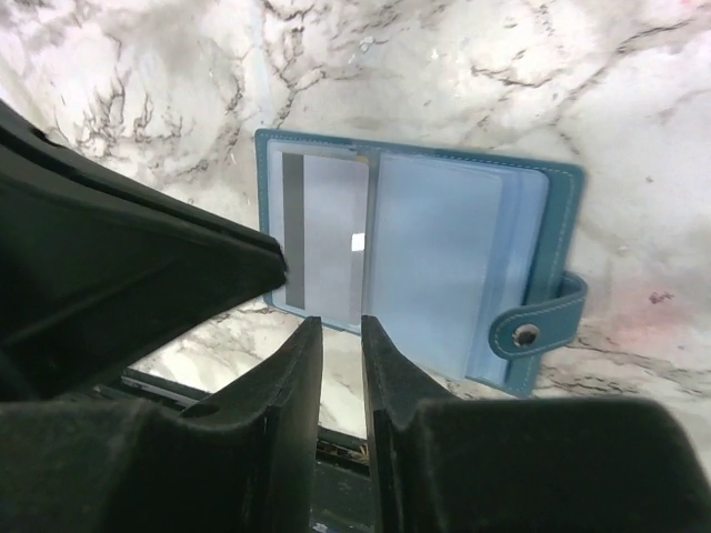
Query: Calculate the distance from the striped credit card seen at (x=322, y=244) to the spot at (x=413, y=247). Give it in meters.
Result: 0.052 m
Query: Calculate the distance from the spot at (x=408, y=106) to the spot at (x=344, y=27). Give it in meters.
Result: 0.046 m
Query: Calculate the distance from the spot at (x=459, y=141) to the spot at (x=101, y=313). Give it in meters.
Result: 0.146 m
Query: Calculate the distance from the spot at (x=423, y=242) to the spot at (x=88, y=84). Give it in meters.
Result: 0.266 m
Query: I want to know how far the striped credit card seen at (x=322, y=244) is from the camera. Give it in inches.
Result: 8.9 in
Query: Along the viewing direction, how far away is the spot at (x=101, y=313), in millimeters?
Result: 128 mm
